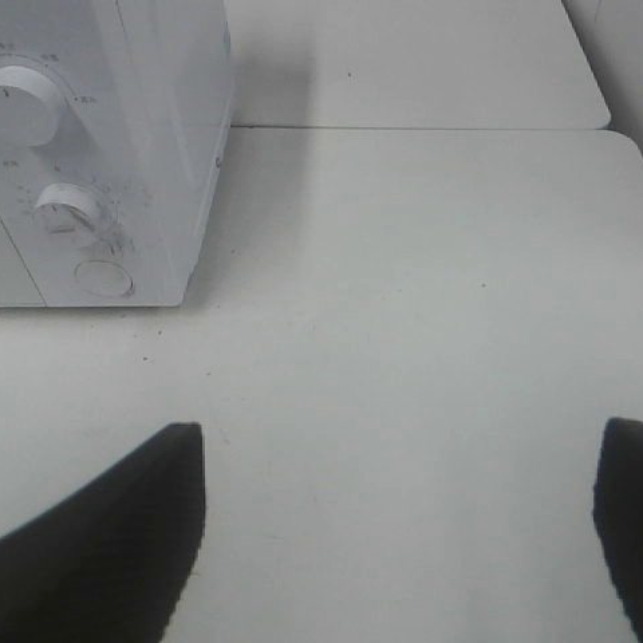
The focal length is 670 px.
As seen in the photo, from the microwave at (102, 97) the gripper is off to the right.
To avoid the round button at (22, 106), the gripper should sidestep right.
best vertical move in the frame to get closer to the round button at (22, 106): up
